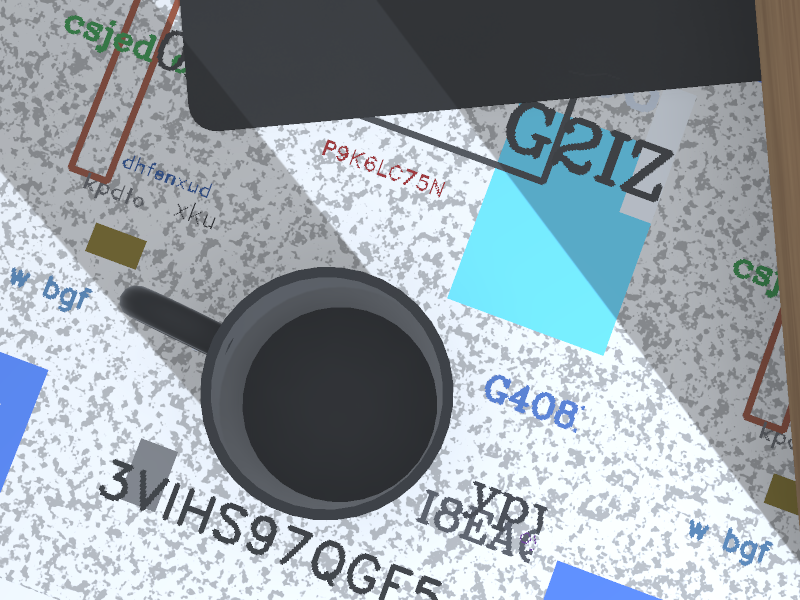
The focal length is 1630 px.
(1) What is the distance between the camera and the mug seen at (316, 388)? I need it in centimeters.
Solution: 54.8cm
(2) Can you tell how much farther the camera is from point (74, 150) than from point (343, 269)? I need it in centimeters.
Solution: 9.8cm
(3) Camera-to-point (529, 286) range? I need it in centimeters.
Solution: 55.5cm
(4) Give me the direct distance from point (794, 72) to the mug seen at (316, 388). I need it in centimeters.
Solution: 18.6cm
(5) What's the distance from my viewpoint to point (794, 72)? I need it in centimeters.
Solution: 51.6cm
